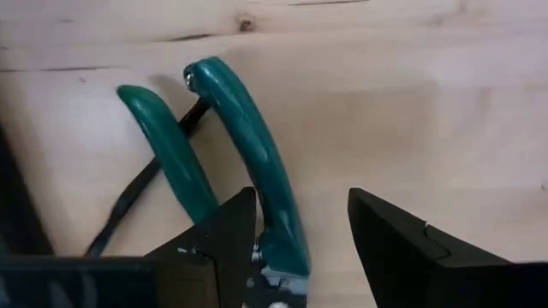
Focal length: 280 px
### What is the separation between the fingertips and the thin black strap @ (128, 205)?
3.4 inches

